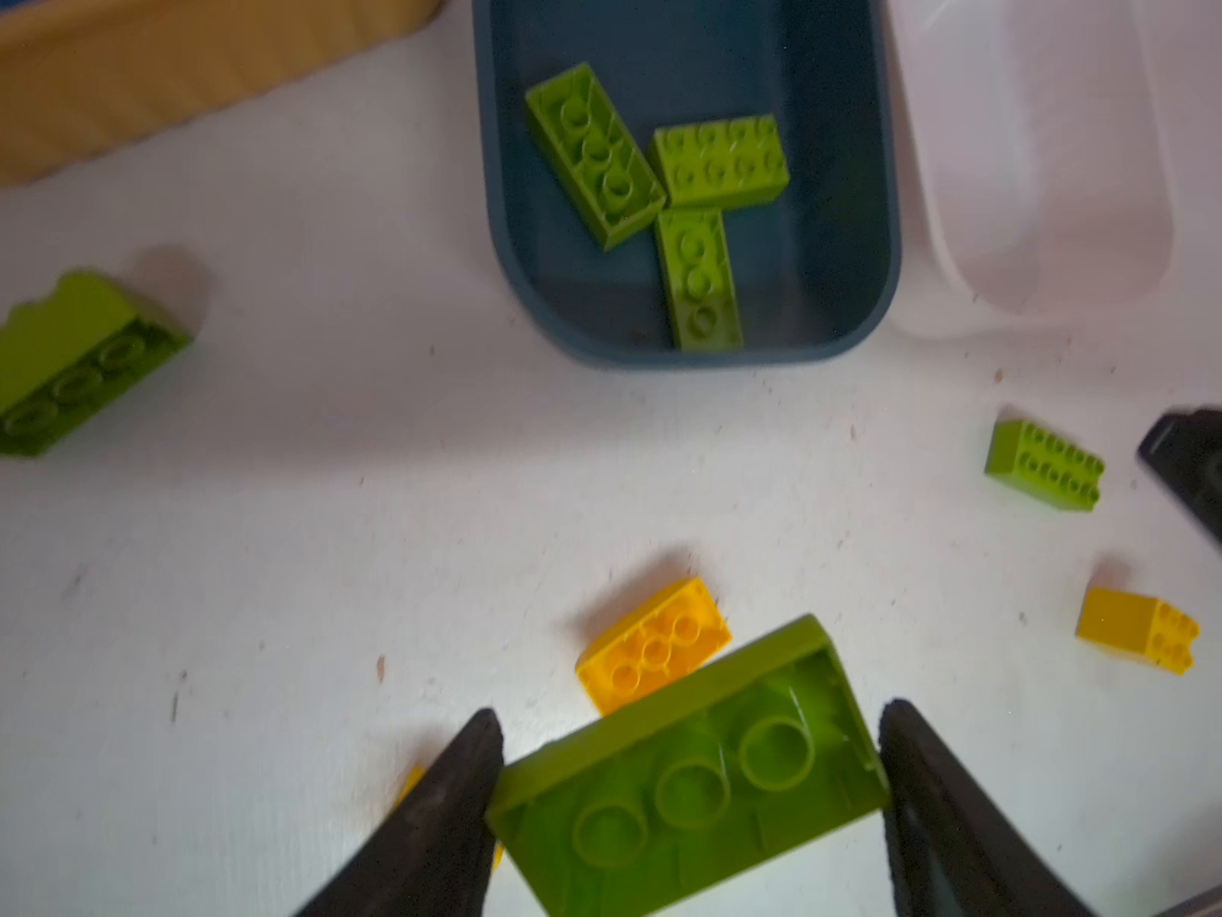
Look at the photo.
- To grasp the small yellow lego at pixel 1141,628, what opening width is needed?
- Looks like 34mm.
- Which has more distance from the camera: the small yellow lego at pixel 1141,628 or the yellow container at pixel 102,87?
- The small yellow lego.
